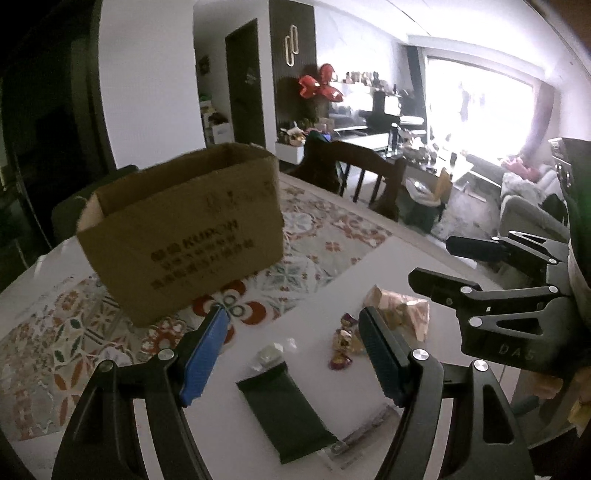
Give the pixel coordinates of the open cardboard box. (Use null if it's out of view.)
column 181, row 236
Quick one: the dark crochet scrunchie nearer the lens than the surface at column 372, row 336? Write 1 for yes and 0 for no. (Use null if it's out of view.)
null
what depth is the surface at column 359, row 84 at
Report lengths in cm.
roughly 259.4 cm
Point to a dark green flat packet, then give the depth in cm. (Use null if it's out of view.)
column 286, row 414, 15.9 cm
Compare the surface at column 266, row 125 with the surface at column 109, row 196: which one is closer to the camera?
the surface at column 109, row 196
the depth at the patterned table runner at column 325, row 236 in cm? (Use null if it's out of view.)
roughly 37.0 cm
